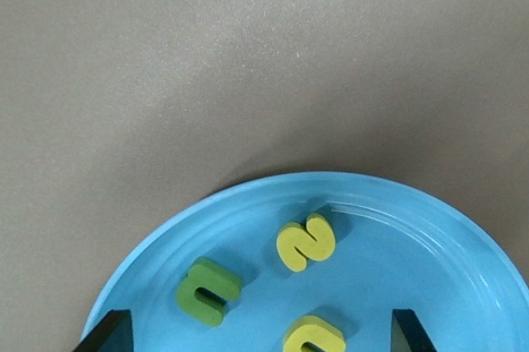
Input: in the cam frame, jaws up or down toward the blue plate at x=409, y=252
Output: up
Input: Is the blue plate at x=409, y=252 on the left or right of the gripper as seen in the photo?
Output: right
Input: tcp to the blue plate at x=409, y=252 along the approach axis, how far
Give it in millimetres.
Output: 28
